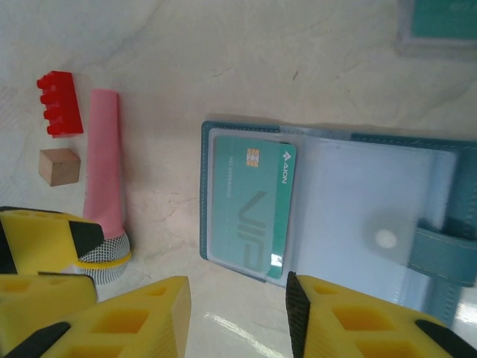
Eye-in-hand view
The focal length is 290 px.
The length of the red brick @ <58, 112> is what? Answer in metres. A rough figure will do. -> 0.06 m.
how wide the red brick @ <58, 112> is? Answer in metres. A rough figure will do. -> 0.03 m.
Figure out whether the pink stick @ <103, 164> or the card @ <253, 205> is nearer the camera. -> The card.
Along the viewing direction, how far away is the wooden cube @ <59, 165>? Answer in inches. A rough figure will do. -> 12 in.
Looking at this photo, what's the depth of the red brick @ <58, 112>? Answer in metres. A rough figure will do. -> 0.30 m.
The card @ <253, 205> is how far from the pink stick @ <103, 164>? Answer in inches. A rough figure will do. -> 6 in.
